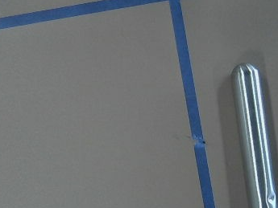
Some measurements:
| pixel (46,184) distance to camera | 0.342 m |
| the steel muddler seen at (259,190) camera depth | 0.324 m |
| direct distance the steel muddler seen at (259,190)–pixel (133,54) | 0.166 m |
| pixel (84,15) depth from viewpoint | 0.346 m |
